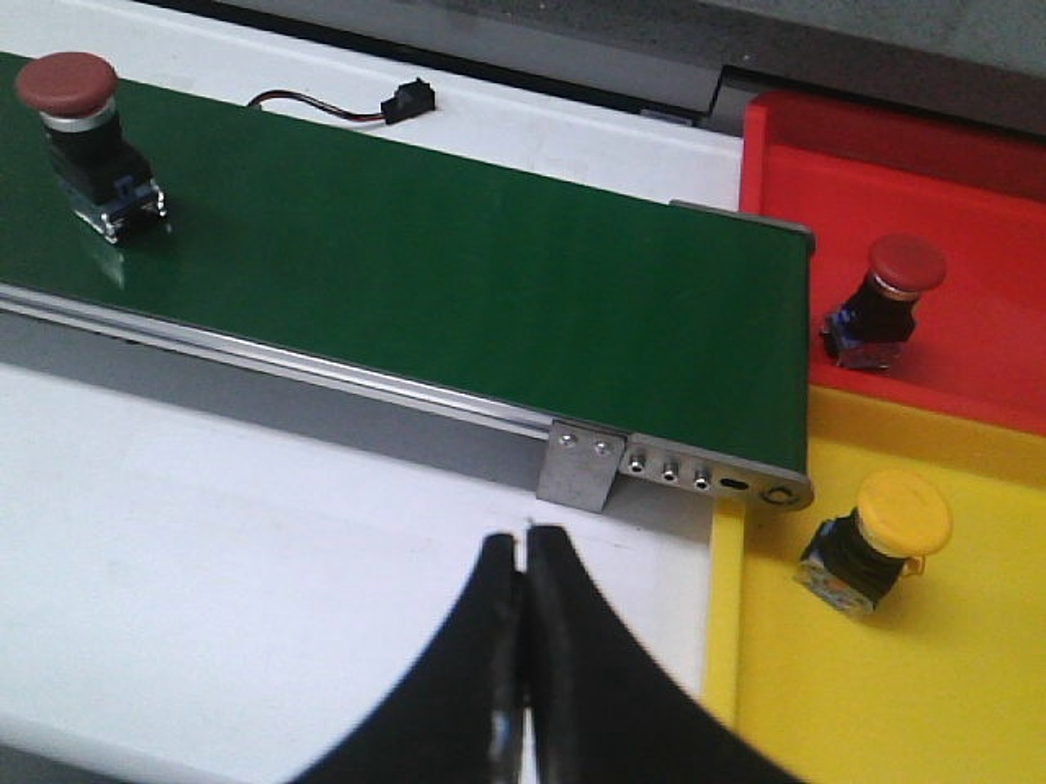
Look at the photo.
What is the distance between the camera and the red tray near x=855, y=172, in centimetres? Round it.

About 57 cm.

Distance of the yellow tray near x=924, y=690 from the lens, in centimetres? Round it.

About 36 cm.

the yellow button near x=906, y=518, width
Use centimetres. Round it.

About 4 cm.

